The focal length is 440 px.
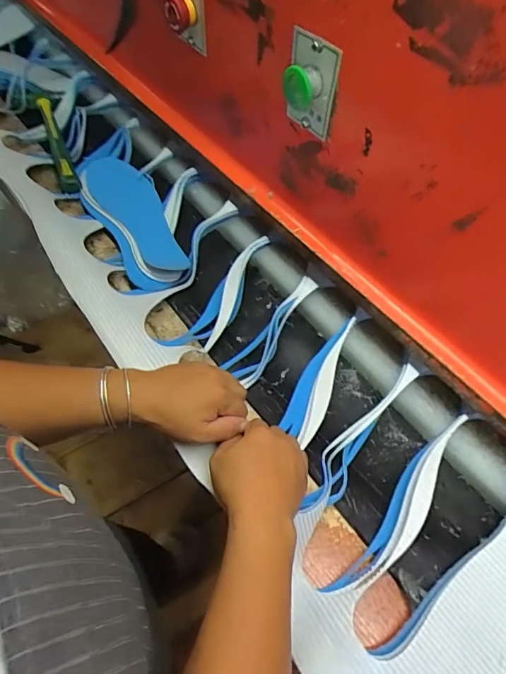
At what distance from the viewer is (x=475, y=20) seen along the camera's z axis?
0.977 ft

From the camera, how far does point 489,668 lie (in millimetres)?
401

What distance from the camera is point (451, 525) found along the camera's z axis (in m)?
0.491

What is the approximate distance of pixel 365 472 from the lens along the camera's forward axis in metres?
0.514

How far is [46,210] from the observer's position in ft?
2.007

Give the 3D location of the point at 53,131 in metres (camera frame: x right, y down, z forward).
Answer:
(-0.328, -0.337, 0.723)

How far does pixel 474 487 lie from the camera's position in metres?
0.500

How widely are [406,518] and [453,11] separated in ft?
1.420

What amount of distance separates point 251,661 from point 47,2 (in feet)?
3.055

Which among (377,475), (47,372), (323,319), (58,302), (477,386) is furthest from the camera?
(58,302)

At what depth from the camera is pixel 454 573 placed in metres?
0.434

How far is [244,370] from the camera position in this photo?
553 millimetres

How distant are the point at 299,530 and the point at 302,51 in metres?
0.468

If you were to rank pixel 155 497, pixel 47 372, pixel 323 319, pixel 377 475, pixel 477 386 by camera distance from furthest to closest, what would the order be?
pixel 155 497 > pixel 323 319 > pixel 377 475 > pixel 477 386 > pixel 47 372

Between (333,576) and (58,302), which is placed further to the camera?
(58,302)

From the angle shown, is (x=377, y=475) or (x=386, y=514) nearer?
(x=386, y=514)

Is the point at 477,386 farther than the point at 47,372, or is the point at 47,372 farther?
the point at 477,386

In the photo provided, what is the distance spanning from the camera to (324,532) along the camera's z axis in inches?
18.35

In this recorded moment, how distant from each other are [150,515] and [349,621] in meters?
0.958

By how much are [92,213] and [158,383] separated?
348mm

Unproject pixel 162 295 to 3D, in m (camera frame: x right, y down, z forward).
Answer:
(-0.120, -0.055, 0.585)

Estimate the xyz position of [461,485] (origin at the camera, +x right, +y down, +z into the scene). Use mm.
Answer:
(244, 173, 515)

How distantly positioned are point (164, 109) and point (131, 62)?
8.0 centimetres
